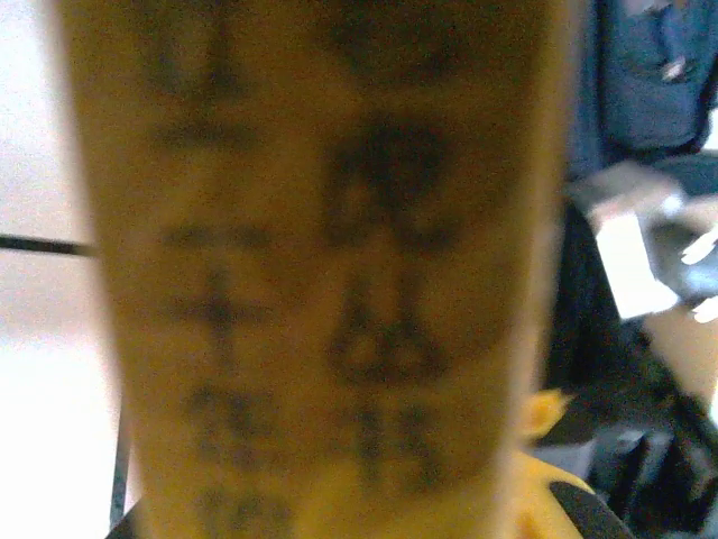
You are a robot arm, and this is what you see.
Is the spot at pixel (689,78) or the spot at pixel (65,206) the nearer one? Answer in JSON.
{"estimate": "spot at pixel (65,206)"}
Is the spot at pixel (564,313) or the spot at pixel (702,304) the nearer one? Answer in JSON.
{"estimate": "spot at pixel (702,304)"}
Is the spot at pixel (644,371) or the spot at pixel (76,295) the nearer one? Answer in JSON.
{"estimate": "spot at pixel (76,295)"}
The spot at pixel (24,487) — depth? Report lengths in millimetres. Answer in JSON.
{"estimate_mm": 125}
